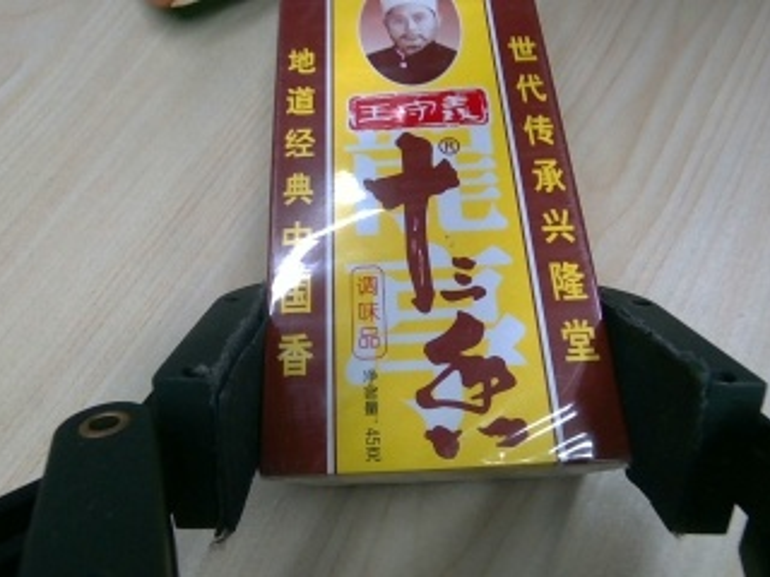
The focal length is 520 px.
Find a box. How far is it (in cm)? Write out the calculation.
Pixel: (434, 241)
Endpoints: (270, 241), (585, 241)
Apparent span = 585 − 270 = 315 px
Real span ≈ 5.2 cm
Distance = focal length × real span / apparent span = 520 × 5.2 / 315 = 8.6 cm
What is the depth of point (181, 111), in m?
0.140
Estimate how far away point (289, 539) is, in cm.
10.2
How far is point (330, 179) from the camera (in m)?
0.092
